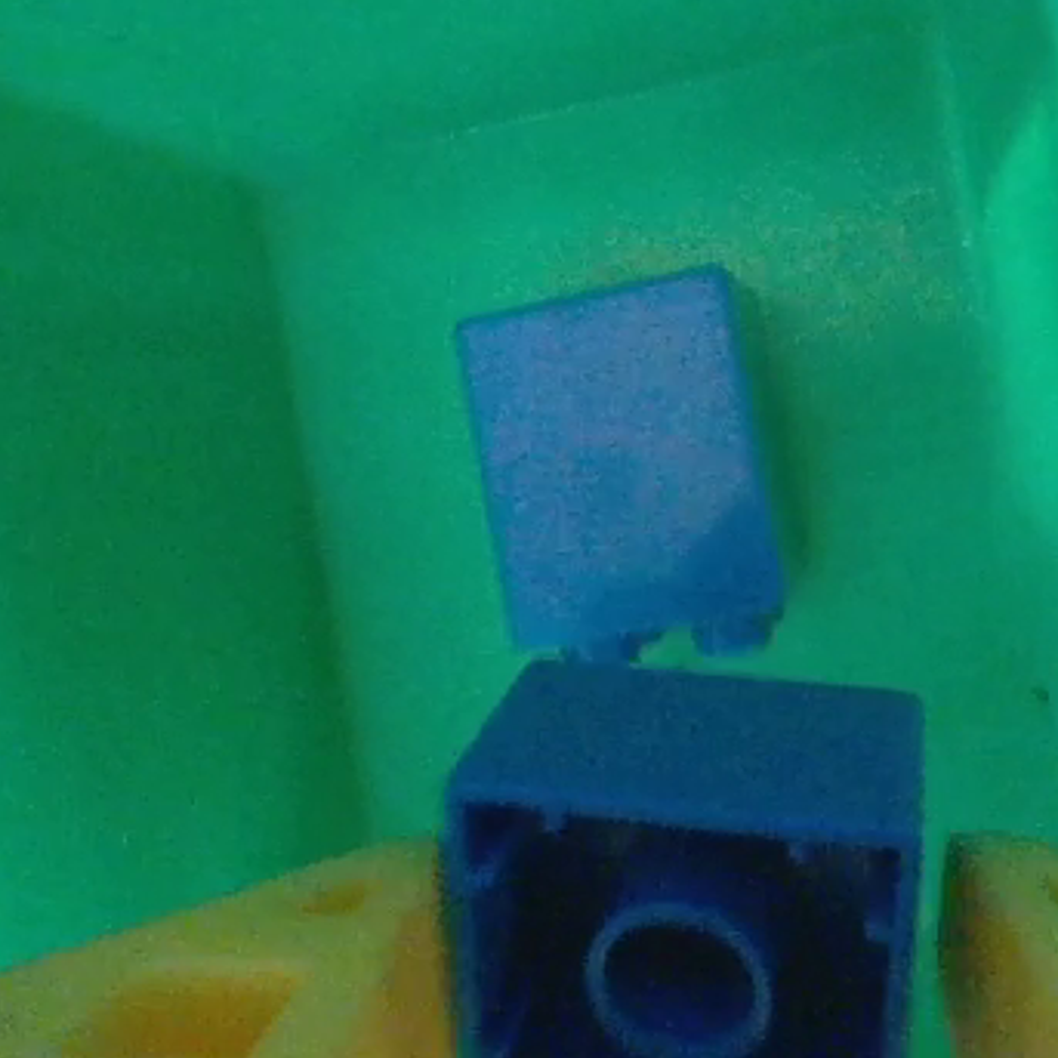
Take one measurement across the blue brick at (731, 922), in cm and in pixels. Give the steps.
Actual span ≈ 3.1 cm
Edge pixels: (451, 900), (910, 937)
Apparent span = √((910 − 451)² + (937 − 900)²) = 460 px
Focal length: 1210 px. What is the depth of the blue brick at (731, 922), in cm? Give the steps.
Depth = focal length × actual span ÷ apparent span = 1210 × 3.1 ÷ 460 = 8.2 cm
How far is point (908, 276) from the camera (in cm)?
15.8
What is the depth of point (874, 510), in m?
0.159
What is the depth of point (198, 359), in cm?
15.2
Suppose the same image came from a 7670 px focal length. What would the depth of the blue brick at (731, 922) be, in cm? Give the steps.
Depth = focal length × actual span ÷ apparent span = 7670 × 3.1 ÷ 460 = 51.7 cm
